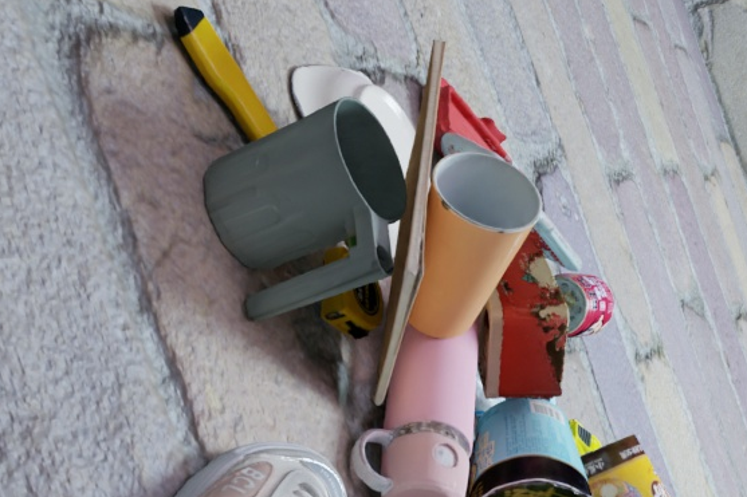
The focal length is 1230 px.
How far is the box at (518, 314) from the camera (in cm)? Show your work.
Opposite edges: (534, 230), (528, 398)
Physical size ≈ 13.9 cm
Apparent size = √((534 - 528)² + (398 - 230)²) = 168 px
Depth = focal length · physical size / apparent size = 1230 · 13.9 / 168 = 101.8 cm
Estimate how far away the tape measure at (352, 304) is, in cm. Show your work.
Opposite edges: (347, 247), (347, 335)
Physical size ≈ 6.3 cm
Apparent size = 335 - 247 = 88 px
Depth = focal length · physical size / apparent size = 1230 · 6.3 / 88 = 88.1 cm
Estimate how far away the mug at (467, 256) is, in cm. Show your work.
Opposite edges: (486, 152), (455, 337)
Physical size ≈ 13.3 cm
Apparent size = √((486 - 455)² + (337 - 152)²) = 188 px
Depth = focal length · physical size / apparent size = 1230 · 13.3 / 188 = 87.0 cm
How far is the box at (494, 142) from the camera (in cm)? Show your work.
Opposite edges: (439, 96), (582, 262)
Physical size ≈ 21.3 cm
Apparent size = √((582 - 439)² + (262 - 96)²) = 219 px
Depth = focal length · physical size / apparent size = 1230 · 21.3 / 219 = 119.6 cm
